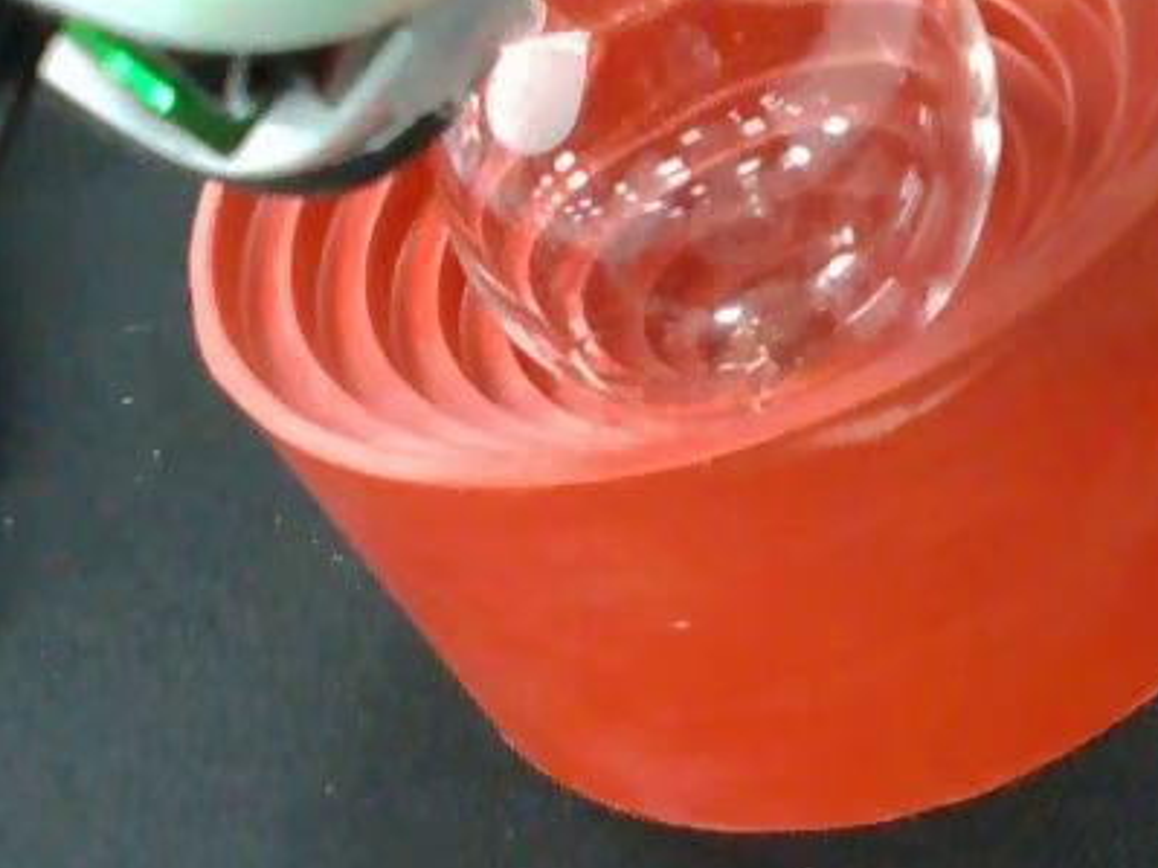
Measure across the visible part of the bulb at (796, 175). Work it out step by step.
True size ≈ 4.7 cm
Endpoints: (436, 175), (994, 175)
Size in pixels = 994 - 436 = 558 px
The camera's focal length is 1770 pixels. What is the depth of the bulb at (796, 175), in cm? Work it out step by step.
Distance = focal length * true size / size in pixels = 1770 * 4.7 / 558 = 14.9 cm
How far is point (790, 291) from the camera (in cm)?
14.8
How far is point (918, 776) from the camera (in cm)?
14.7
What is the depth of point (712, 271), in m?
0.148
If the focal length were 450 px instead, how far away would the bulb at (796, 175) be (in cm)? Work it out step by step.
Distance = focal length * true size / size in pixels = 450 * 4.7 / 558 = 3.8 cm
